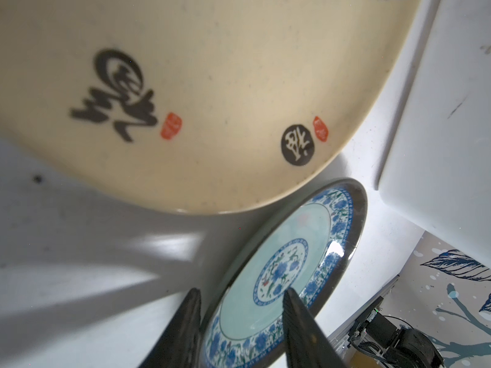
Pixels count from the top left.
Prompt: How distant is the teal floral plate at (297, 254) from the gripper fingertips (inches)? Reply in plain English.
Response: The teal floral plate at (297, 254) lies roughly 2.8in from the fingertips.

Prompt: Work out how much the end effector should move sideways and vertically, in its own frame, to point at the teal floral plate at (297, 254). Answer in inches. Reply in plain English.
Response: In the end effector's frame, pointing the fingers straight at the teal floral plate at (297, 254) calls for a shift of 1.7in right and 1.0in down.

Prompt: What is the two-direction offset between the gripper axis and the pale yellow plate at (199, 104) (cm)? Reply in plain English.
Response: The alignment correction needed for the pale yellow plate at (199, 104) in the gripper's own frame is 1.2cm left and 7.8cm up.

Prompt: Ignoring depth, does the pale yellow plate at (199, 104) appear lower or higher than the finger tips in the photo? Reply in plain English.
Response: The pale yellow plate at (199, 104) is higher in the photo.

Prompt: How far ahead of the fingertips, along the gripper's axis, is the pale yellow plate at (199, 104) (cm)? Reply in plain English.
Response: Along the tool axis, the pale yellow plate at (199, 104) sits beyond the tool tip by 0.6cm.

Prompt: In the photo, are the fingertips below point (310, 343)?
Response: No.

